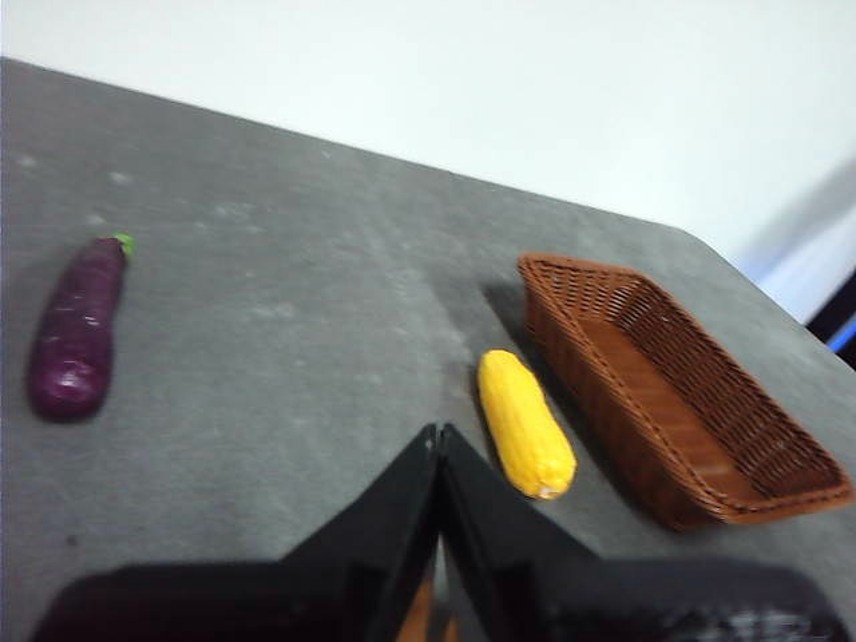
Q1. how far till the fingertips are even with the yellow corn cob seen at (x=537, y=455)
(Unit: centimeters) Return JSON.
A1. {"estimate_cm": 21.4}

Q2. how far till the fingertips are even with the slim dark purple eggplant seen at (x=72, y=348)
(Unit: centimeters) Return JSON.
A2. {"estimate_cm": 16.0}

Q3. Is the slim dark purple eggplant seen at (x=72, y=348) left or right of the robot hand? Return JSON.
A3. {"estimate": "left"}

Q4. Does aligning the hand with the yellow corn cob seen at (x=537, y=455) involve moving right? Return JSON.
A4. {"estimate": true}

